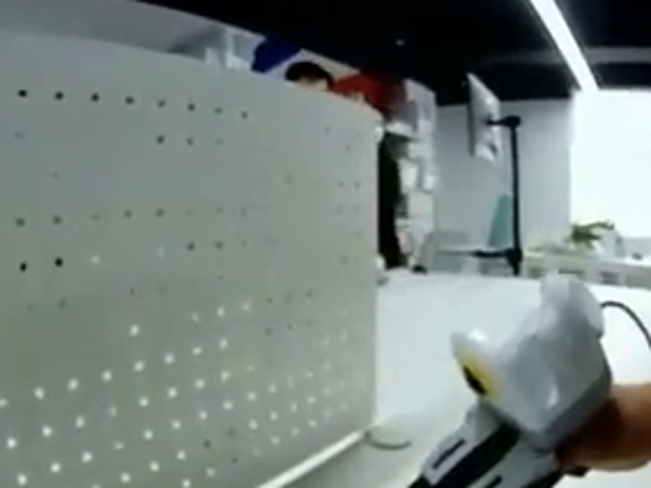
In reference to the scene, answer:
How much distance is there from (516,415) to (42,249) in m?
0.283

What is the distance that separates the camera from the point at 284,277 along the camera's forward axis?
425mm

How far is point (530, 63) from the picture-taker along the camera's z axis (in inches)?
189.13

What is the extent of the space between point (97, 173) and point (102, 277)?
2.61 inches

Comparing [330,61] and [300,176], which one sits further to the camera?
[330,61]

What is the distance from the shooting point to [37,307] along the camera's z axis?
255 mm

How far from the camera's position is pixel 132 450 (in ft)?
0.991

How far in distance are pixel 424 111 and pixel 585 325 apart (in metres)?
5.374

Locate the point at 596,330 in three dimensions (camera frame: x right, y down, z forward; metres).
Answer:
(0.132, 0.038, 0.209)

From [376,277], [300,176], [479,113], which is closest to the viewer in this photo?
[300,176]

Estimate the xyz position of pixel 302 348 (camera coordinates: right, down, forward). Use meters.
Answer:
(-0.022, 0.097, 0.446)

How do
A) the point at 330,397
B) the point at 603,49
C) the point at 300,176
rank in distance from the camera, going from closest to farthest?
the point at 300,176 < the point at 330,397 < the point at 603,49

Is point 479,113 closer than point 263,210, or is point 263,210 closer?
point 263,210

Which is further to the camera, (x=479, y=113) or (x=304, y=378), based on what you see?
(x=479, y=113)

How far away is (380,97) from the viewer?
4976 mm

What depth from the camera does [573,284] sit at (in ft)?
0.707

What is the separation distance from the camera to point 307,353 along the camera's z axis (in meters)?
0.451

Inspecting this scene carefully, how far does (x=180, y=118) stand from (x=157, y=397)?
0.199 m

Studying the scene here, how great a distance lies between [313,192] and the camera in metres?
0.452

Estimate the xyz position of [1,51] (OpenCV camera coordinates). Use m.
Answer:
(-0.190, -0.122, 0.228)

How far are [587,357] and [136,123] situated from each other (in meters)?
0.305

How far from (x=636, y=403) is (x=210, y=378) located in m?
0.304

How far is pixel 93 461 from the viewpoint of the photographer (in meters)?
0.277
